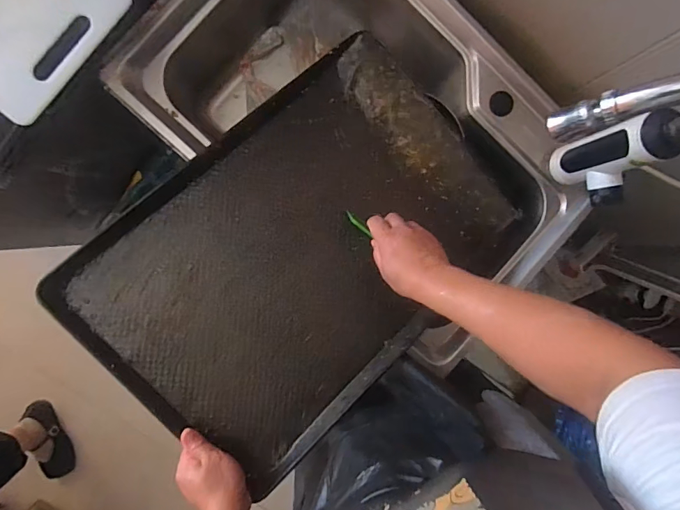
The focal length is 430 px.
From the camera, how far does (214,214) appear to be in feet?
2.033

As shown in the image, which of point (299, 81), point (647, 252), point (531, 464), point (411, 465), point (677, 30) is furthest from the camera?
point (647, 252)

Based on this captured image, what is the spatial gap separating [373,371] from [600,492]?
1.363 ft

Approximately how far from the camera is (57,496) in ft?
4.544

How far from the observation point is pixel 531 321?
416mm

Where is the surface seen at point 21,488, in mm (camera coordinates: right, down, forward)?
(-943, 691, 1301)

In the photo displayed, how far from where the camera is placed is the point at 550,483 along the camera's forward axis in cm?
25.9

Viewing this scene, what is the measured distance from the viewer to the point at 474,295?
0.469 metres

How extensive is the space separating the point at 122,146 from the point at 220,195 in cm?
37.8

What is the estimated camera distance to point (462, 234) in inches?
26.73

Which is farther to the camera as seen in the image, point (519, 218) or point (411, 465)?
point (519, 218)

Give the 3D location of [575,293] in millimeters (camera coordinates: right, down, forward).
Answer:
(641, 104, 1134)

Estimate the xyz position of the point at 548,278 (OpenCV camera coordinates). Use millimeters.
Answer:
(598, 68, 1199)

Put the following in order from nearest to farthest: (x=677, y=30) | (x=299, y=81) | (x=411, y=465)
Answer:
(x=411, y=465), (x=677, y=30), (x=299, y=81)

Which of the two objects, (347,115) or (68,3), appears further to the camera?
(347,115)

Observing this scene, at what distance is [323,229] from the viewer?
661 millimetres

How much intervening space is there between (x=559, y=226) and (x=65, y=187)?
0.850m

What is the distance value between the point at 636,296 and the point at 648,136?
0.858m

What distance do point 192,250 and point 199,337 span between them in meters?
0.123

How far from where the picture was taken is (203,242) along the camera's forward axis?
0.617 meters

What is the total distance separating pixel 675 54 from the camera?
0.525 metres

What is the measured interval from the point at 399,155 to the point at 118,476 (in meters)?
1.512
